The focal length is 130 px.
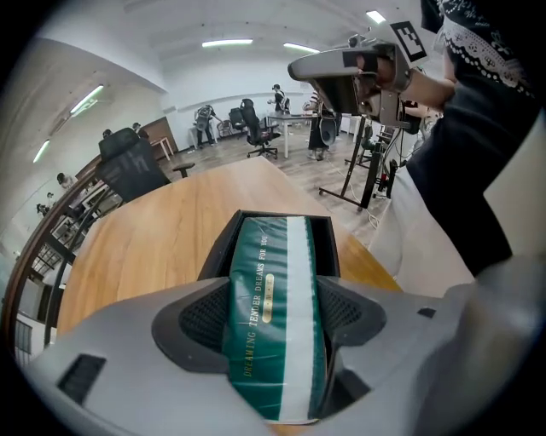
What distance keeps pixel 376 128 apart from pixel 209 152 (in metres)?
5.28

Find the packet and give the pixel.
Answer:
(269, 297)

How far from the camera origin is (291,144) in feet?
10.37

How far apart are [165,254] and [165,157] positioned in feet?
18.23

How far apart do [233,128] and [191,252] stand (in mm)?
5157

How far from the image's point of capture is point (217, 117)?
11.710ft

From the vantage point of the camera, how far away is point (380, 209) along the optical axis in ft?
4.47

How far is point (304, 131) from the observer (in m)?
4.28

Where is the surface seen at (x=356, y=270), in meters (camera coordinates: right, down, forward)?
(0.143, 0.093, 0.189)

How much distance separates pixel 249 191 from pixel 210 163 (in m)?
2.94

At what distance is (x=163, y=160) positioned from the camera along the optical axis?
350.1cm

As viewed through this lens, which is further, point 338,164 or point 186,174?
point 338,164

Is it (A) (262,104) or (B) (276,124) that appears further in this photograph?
(A) (262,104)

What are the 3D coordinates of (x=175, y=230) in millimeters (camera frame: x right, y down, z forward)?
(-246, 36, 279)

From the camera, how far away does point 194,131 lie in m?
3.58

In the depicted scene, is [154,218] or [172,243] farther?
[154,218]

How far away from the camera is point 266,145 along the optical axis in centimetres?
291.1

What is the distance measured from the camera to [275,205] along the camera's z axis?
0.32 meters

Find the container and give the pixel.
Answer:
(275,215)
